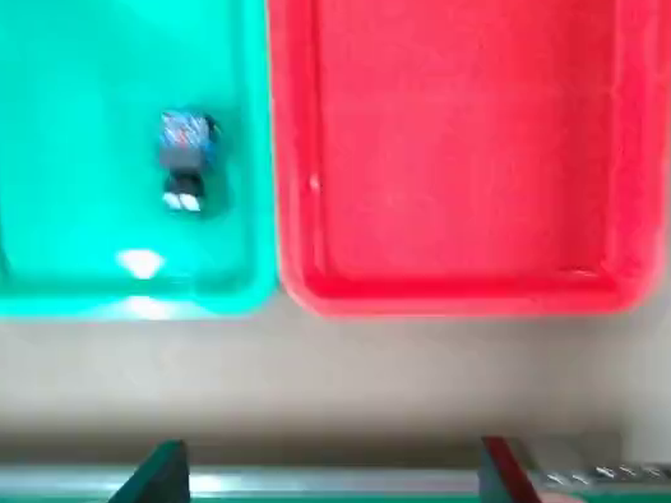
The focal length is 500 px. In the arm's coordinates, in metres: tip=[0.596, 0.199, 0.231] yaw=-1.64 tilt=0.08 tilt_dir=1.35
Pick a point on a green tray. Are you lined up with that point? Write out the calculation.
Green tray: pixel (83, 125)
Spot straight below the gripper: (376, 316)
Offset right in the picture ~ -0.226 m
Offset up in the picture ~ 0.142 m
Picture right, in the arm's axes = (cos(yaw), sin(yaw)) = (cos(-1.64), sin(-1.64)) = (-0.069, -0.998)
Picture up, in the arm's axes = (-sin(yaw), cos(yaw)) = (0.998, -0.069)
Move = offset right * picture right + offset up * picture up = -0.226 * (-0.069, -0.998) + 0.142 * (0.998, -0.069) = (0.157, 0.216) m
Goal = tip + move = (0.596, 0.199) + (0.157, 0.216) = (0.753, 0.415) m
Distance to move = sqrt(0.157**2 + 0.216**2) = 0.267 m
Lined up (within 0.02 m)? 0.267 >= 0.02, so no
